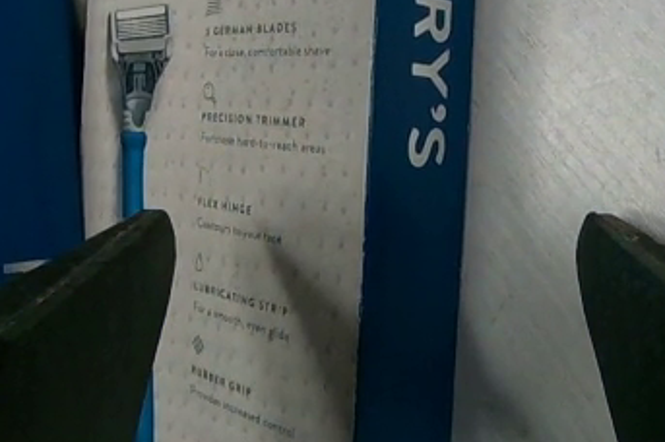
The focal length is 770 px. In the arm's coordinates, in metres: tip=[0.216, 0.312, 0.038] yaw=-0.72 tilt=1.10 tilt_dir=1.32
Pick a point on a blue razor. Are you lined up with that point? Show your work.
Blue razor: at (140, 28)
Where the gripper would land, going straight down: (360, 217)
Gap right in the picture ≈ -0.073 m
Gap up in the picture ≈ 0.045 m
Picture right, in the arm's axes = (cos(yaw), sin(yaw)) = (cos(-0.72), sin(-0.72)) = (0.752, -0.659)
Picture up, in the arm's axes = (-sin(yaw), cos(yaw)) = (0.659, 0.752)
Move = gap right · picture right + gap up · picture up = -0.073 · (0.752, -0.659) + 0.045 · (0.659, 0.752) = (-0.025, 0.082) m
Target = tip + move = (0.216, 0.312) + (-0.025, 0.082) = (0.191, 0.394) m
Distance to move = √((-0.025)² + 0.082²) = 0.086 m
Lined up (within 0.02 m)? 0.086 ≥ 0.02, so no
